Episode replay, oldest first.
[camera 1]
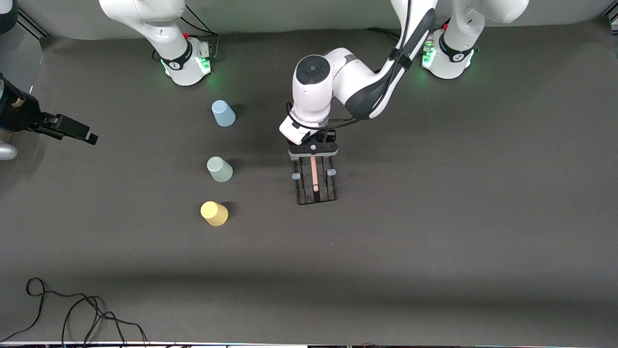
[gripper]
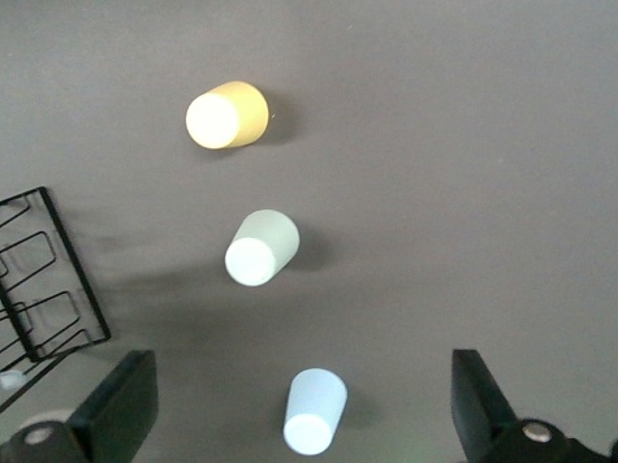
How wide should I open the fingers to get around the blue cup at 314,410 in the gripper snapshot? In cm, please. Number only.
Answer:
6.9
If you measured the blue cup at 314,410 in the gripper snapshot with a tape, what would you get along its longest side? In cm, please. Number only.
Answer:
10.5
